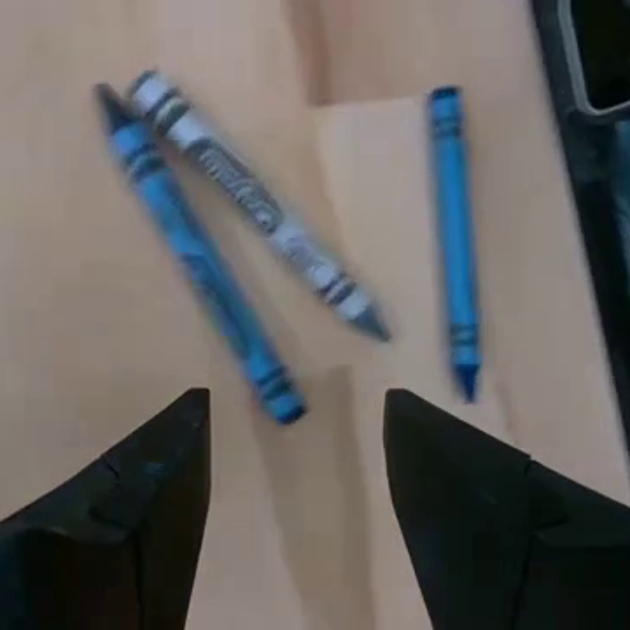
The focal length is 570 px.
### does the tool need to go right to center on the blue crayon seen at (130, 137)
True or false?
False.

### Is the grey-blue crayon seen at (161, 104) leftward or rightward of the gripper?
Pretty sure it's left.

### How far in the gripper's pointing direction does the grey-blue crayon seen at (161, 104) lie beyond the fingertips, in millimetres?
Close to 44 millimetres.

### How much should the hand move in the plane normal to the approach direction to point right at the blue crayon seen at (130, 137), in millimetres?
It's 38 millimetres to the left and 50 millimetres up in the gripper's frame.

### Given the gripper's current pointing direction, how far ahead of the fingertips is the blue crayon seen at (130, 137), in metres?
About 0.037 metres.

